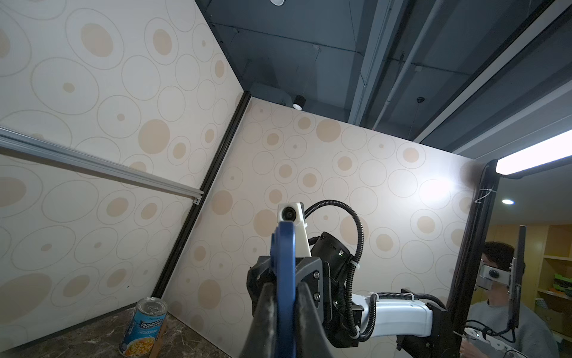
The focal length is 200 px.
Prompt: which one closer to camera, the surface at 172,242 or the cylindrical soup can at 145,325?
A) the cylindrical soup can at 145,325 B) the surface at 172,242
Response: A

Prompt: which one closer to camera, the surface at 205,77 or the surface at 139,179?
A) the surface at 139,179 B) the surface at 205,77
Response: A

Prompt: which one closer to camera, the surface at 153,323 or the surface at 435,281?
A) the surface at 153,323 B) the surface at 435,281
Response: A

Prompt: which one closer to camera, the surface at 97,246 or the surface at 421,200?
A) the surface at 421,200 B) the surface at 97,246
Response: B

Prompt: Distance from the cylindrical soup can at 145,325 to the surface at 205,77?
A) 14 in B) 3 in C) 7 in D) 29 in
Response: D

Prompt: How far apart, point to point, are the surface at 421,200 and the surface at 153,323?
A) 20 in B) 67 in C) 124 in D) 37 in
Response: D

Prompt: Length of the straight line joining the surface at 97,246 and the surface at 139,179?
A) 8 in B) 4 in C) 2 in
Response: A

